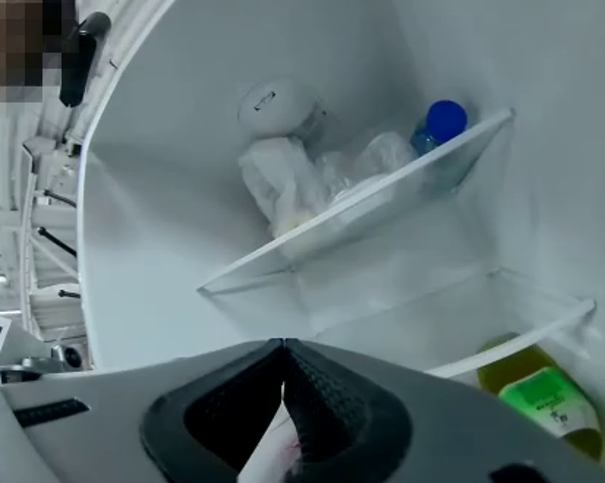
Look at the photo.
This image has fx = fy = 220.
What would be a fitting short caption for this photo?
Gripper reaching into a white fridge

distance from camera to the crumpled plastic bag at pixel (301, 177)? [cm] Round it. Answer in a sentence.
The distance from the camera to the crumpled plastic bag at pixel (301, 177) is 33 cm.

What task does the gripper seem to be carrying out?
It seems to be putting items into or taking them out of a refrigerator.

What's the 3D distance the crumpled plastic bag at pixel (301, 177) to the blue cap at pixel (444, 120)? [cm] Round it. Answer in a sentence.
Taking depth into account, the crumpled plastic bag at pixel (301, 177) and the blue cap at pixel (444, 120) are 21 cm apart.

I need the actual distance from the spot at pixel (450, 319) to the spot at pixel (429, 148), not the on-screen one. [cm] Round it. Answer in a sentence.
The spot at pixel (450, 319) and the spot at pixel (429, 148) are 33 cm apart.

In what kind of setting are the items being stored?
Inside a white, fridge-like compartment

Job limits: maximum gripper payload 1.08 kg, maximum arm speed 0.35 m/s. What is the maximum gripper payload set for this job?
The maximum gripper payload is 1.08 kg.

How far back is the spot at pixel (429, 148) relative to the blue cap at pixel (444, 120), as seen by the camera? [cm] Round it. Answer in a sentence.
Behind the blue cap at pixel (444, 120), at a greater camera distance, sits the spot at pixel (429, 148), by 3 cm.

